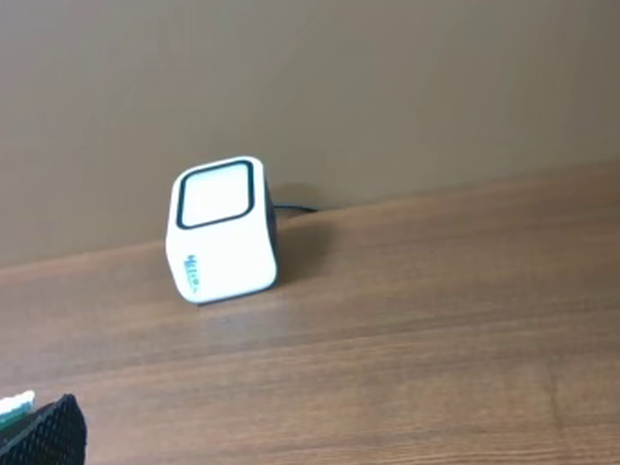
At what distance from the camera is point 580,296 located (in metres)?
0.403

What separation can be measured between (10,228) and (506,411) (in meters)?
0.603

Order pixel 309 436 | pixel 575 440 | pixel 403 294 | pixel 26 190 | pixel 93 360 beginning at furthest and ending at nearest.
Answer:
pixel 26 190 → pixel 93 360 → pixel 403 294 → pixel 309 436 → pixel 575 440

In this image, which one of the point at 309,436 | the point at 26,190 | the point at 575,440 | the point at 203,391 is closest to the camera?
the point at 575,440

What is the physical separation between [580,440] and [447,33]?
1.274ft

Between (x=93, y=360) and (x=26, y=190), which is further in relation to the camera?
(x=26, y=190)

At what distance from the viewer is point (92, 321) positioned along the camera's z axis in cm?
56.0

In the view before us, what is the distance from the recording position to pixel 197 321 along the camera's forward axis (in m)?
0.511

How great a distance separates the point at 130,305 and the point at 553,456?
40.2 cm

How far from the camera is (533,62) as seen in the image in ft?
1.799

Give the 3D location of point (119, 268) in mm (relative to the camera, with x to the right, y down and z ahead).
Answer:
(-199, 38, 649)

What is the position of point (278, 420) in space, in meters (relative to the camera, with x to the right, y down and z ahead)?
(-0.019, 0.117, 0.377)

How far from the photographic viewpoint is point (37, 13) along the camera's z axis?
0.593 metres

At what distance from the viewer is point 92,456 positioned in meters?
0.395

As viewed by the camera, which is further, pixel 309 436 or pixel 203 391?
pixel 203 391

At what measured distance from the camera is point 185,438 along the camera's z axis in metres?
0.386

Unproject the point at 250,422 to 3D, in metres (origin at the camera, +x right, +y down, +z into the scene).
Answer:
(-0.036, 0.119, 0.382)

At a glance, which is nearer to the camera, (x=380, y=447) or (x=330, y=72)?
(x=380, y=447)

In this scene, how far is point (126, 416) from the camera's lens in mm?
423

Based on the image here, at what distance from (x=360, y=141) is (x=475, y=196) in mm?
130

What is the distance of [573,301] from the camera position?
0.399 meters

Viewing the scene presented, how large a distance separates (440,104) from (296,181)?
17.3 centimetres

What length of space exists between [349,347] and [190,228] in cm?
18.5
